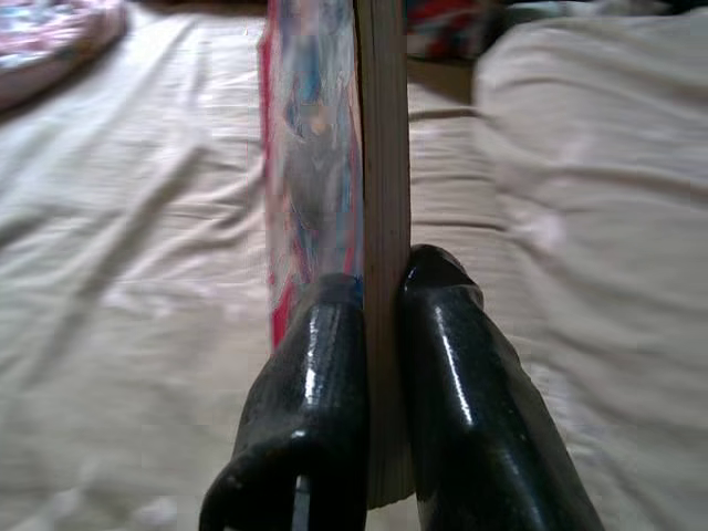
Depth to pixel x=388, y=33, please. 0.081 metres
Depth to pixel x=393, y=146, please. 0.083 metres
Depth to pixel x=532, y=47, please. 0.486 metres
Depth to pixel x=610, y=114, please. 0.373 metres
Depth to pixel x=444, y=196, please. 0.480 metres
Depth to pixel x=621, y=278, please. 0.270 metres
